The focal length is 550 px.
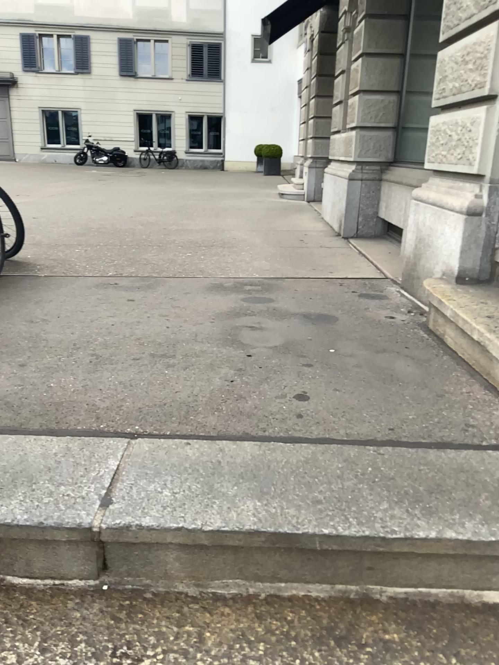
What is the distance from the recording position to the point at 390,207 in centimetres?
470

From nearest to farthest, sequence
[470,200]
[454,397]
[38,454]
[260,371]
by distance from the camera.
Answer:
[38,454] → [454,397] → [260,371] → [470,200]

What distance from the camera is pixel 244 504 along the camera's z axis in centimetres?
115

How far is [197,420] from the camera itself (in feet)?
4.93

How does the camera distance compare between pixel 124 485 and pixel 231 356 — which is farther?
pixel 231 356

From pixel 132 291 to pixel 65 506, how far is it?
2.21m

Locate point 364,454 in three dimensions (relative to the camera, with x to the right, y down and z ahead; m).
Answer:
(0.29, 0.32, 1.36)

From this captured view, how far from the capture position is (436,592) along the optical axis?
1138 millimetres

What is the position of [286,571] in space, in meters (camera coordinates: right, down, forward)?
(0.08, 0.51, 1.14)

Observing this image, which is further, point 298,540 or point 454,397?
point 454,397

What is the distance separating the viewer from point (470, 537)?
3.49ft

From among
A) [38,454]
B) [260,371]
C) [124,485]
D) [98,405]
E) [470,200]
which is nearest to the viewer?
[124,485]

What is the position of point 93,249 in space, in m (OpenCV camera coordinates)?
(-1.37, -0.67, 4.83)

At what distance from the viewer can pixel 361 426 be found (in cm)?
151

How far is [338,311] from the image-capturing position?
2760 mm

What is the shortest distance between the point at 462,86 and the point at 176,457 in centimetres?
222

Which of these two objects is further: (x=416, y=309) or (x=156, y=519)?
(x=416, y=309)

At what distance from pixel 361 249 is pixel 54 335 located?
328cm

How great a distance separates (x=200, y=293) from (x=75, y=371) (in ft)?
4.59

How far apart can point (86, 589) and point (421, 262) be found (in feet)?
7.18

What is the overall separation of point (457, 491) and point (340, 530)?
31 cm

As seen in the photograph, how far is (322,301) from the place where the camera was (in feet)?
9.82

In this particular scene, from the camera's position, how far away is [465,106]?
8.10 ft
